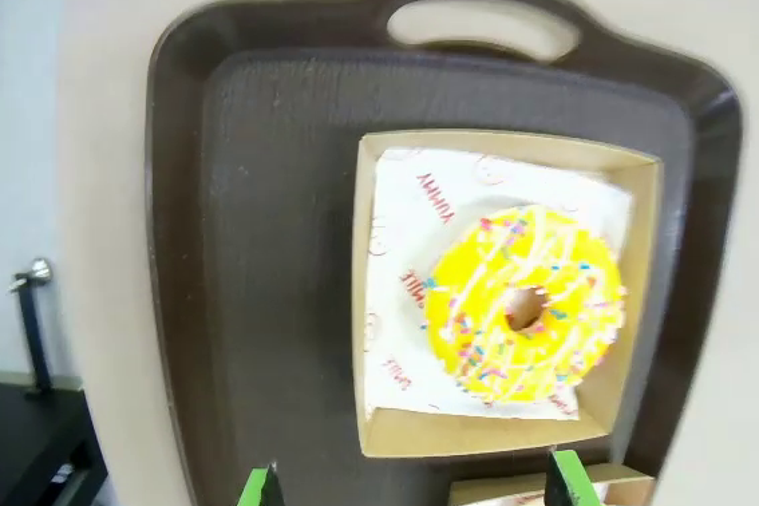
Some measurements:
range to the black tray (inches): 7.6
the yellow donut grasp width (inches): 3.5
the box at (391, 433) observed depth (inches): 9.5
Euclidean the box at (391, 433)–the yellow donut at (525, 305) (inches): 3.7
